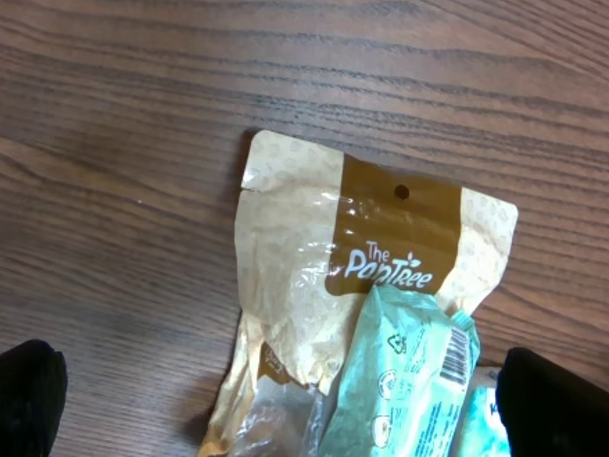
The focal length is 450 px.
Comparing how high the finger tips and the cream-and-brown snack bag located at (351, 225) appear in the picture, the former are lower.
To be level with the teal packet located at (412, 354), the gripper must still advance 8 centimeters.
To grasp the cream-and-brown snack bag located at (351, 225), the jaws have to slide right.
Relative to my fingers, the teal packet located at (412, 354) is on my right.
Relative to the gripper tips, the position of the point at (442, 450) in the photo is lower.
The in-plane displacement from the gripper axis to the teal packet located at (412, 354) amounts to 6 centimeters right and 7 centimeters down.
